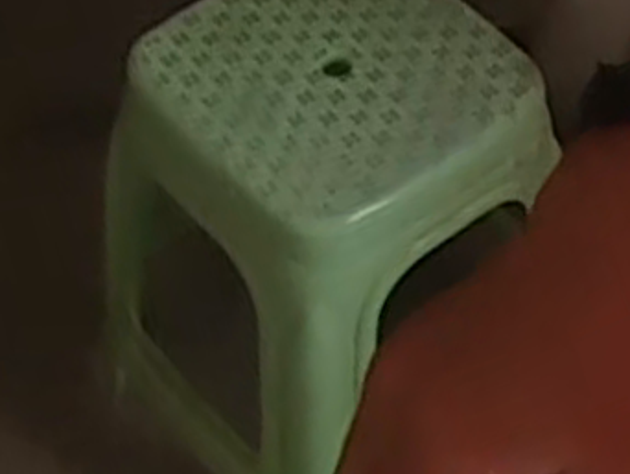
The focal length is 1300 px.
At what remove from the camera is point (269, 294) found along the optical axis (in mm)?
987

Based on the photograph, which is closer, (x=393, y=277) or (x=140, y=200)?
(x=393, y=277)

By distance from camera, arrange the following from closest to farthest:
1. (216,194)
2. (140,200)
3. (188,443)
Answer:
(216,194), (140,200), (188,443)

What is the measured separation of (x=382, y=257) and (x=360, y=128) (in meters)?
0.102

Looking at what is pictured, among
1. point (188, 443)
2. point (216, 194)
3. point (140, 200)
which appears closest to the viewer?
point (216, 194)

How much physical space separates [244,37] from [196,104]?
72 millimetres

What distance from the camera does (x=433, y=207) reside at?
3.327 feet

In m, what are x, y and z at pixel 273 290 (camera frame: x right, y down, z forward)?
(-0.031, 0.040, 0.984)

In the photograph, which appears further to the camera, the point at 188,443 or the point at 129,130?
the point at 188,443

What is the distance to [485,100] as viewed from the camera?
1021 millimetres

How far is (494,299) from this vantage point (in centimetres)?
36.2

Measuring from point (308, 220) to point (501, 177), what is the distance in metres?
0.180

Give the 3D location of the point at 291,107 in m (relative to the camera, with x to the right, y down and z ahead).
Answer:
(-0.018, -0.101, 1.017)

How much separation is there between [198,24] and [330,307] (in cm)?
24.9

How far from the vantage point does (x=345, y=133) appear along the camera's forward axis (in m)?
1.006

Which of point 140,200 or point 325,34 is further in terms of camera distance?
point 140,200

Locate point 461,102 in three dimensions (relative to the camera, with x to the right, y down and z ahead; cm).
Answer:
(11.5, -10.6, 102.2)

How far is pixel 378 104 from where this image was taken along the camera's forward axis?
101.8 cm

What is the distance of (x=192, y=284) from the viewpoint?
1.278 meters

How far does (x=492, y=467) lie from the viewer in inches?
13.65

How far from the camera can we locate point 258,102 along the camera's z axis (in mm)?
1021

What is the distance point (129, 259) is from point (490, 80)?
0.405m

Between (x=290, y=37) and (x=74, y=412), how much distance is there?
19.46 inches
